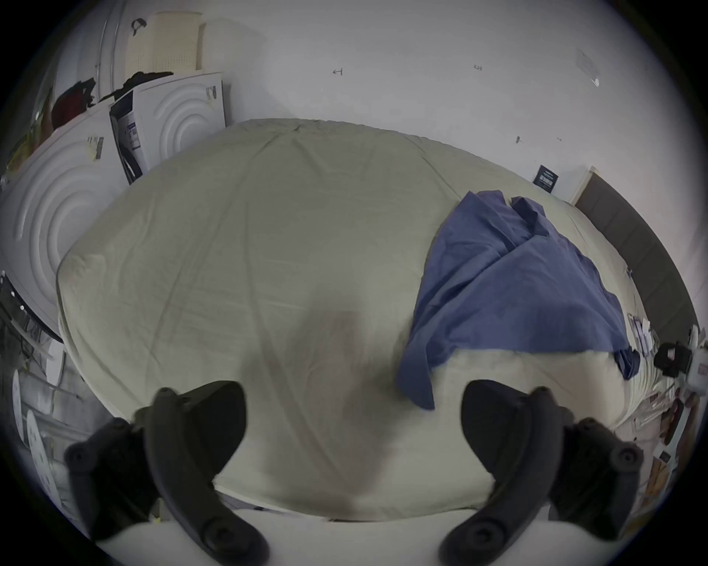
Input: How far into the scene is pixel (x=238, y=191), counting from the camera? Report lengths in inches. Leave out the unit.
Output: 11.9
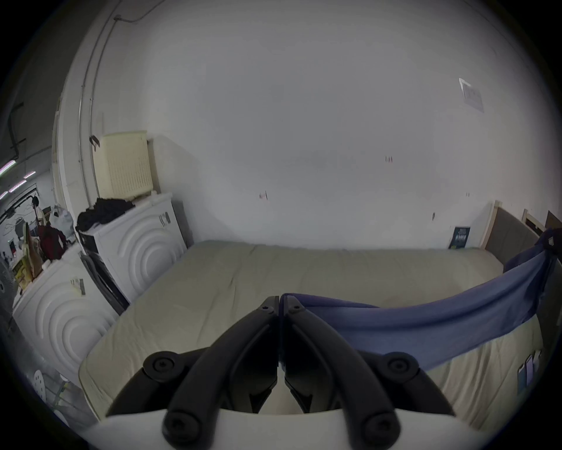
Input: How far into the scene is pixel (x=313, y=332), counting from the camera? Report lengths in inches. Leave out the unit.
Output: 2.6
